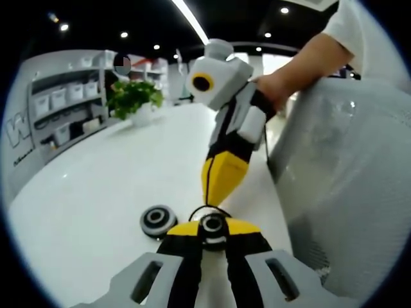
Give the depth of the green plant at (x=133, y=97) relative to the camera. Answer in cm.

60.0

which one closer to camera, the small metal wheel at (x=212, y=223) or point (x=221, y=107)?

small metal wheel at (x=212, y=223)

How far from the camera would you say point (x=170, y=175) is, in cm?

24.3

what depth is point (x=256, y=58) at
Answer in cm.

388.7

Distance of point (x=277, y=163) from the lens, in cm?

24.3

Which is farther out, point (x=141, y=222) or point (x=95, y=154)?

point (x=95, y=154)

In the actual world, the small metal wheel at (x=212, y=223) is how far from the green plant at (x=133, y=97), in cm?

73.8

